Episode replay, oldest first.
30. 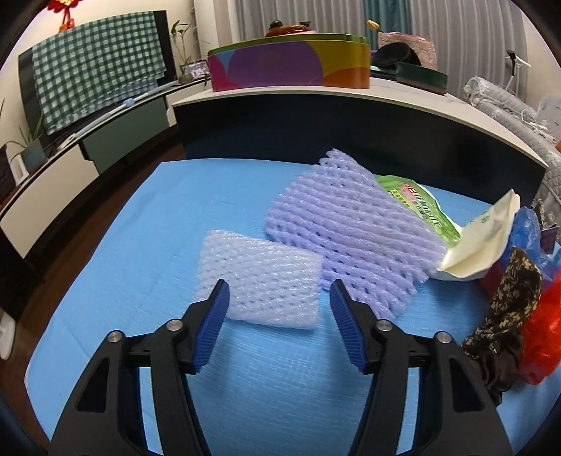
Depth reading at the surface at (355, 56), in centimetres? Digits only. 18.3
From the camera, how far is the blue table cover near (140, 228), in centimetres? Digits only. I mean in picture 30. 21.3
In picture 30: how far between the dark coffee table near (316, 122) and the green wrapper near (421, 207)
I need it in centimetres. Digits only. 14.9
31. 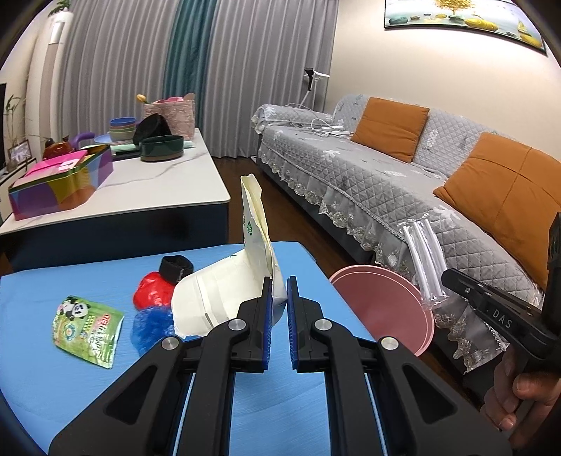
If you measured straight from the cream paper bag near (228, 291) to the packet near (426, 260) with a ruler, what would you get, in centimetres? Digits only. 19.2
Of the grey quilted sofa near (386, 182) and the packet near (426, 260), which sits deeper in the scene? grey quilted sofa
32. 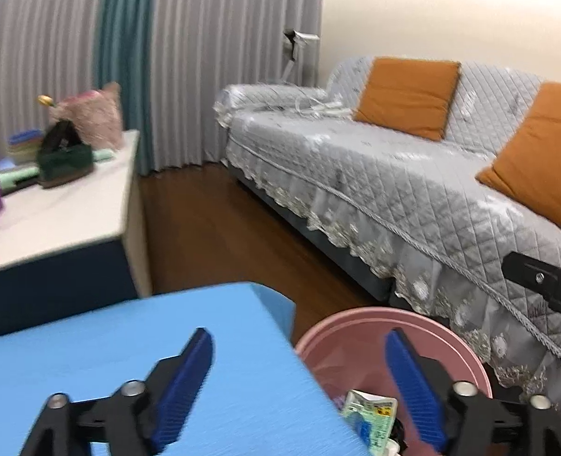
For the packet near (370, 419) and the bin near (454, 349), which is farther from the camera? packet
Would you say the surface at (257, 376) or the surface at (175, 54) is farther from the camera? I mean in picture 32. surface at (175, 54)
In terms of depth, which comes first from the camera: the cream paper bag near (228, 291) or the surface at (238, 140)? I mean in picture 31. cream paper bag near (228, 291)
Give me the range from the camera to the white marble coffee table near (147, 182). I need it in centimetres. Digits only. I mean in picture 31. 38.0
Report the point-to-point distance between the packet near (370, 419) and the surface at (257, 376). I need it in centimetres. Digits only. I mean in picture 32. 26.3
